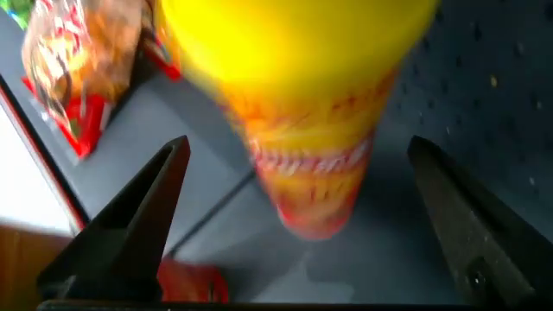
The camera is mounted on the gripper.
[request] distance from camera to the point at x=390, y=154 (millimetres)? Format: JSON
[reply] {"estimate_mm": 261}
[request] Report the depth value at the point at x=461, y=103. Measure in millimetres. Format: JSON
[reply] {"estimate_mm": 217}
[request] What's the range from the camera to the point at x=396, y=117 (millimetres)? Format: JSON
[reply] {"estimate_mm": 276}
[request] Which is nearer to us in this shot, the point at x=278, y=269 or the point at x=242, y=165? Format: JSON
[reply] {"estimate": "point at x=278, y=269"}
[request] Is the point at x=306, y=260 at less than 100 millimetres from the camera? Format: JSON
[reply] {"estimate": false}
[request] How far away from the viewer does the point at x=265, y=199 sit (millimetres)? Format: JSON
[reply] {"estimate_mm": 260}
